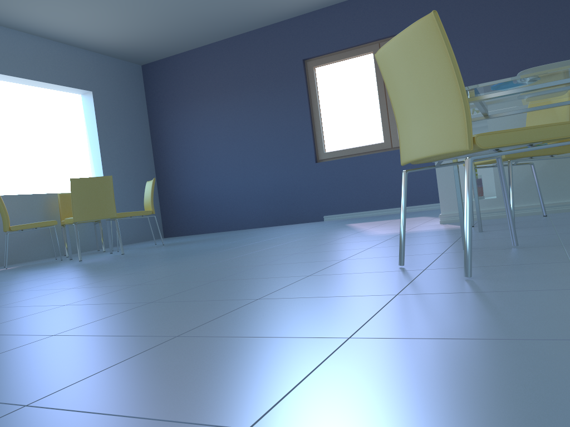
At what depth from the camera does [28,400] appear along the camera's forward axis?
76 cm

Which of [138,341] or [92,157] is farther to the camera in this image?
[92,157]

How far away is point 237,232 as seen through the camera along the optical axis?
5996 millimetres

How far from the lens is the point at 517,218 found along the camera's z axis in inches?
116

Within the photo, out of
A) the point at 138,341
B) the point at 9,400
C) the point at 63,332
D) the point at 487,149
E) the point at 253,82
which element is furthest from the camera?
the point at 253,82

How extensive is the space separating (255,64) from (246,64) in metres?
0.13

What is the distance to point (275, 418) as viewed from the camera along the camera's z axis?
22.9 inches

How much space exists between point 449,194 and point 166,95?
484 centimetres

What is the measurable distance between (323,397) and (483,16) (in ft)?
17.5

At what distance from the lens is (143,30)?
5.81 meters

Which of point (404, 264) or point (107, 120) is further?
point (107, 120)

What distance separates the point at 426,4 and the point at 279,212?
2899 millimetres

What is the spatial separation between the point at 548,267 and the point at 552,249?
1.09ft

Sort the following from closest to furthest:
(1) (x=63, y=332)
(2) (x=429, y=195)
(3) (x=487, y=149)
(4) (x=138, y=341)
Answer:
(4) (x=138, y=341) < (1) (x=63, y=332) < (3) (x=487, y=149) < (2) (x=429, y=195)

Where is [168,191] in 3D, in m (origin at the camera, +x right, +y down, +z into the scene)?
(-1.66, -0.31, 7.02)

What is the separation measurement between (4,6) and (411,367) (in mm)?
5477

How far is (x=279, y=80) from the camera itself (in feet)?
20.1

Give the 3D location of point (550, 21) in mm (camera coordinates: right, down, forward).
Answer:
(2577, -1863, 4796)

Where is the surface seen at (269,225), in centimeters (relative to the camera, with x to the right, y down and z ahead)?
(-20, 15, 633)

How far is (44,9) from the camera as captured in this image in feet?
16.2

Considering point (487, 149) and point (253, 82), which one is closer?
point (487, 149)

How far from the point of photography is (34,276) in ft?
10.3

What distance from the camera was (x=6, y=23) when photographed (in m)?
5.16
